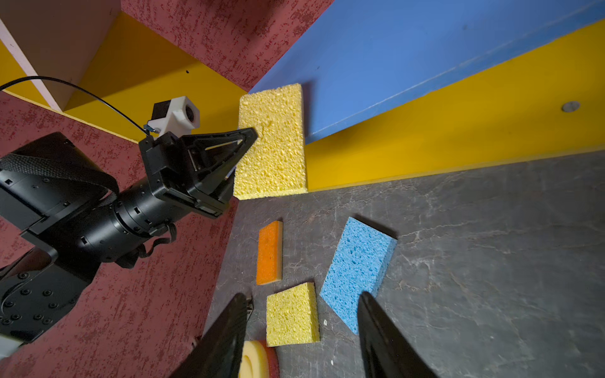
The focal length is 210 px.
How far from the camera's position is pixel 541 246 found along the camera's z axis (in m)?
0.17

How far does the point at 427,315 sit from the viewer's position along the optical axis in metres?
0.22

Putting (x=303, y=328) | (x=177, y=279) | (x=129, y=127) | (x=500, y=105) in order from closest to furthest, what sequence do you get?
(x=500, y=105), (x=303, y=328), (x=129, y=127), (x=177, y=279)

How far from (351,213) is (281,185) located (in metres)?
0.17

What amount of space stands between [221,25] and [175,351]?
2.804 ft

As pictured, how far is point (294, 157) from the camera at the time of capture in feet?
0.70

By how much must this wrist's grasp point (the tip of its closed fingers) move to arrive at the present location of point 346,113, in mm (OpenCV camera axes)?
(44, -112, 99)

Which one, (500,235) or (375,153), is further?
(375,153)

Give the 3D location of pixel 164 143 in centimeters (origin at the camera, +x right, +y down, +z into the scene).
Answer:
(-13.3, -3.9, 21.0)

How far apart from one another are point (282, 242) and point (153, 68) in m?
0.40

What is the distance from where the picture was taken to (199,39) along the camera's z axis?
0.56 metres

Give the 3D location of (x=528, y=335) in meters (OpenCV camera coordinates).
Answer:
(0.182, 0.110, 0.166)

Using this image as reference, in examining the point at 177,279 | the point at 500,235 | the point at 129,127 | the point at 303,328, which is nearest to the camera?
the point at 500,235

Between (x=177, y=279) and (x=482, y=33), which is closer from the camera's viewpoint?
(x=482, y=33)

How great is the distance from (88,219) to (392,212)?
0.35 meters

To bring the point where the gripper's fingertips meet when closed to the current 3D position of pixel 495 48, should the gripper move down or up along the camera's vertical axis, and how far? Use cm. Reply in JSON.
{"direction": "up", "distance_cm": 12.0}

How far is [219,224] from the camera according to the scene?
0.75 metres

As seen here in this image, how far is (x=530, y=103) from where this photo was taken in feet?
0.65

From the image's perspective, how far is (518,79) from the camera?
21.2 cm

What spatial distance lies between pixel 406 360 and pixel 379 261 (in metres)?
0.22

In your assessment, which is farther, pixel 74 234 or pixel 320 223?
pixel 320 223

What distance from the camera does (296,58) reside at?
332mm

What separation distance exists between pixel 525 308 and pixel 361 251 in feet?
0.50

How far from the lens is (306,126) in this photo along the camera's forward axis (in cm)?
24.2

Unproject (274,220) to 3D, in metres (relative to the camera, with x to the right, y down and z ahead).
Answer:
(-0.056, 0.079, 0.513)

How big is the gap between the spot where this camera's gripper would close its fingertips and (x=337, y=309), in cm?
22.9

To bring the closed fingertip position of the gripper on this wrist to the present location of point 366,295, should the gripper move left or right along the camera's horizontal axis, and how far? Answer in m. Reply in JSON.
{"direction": "right", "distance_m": 0.028}
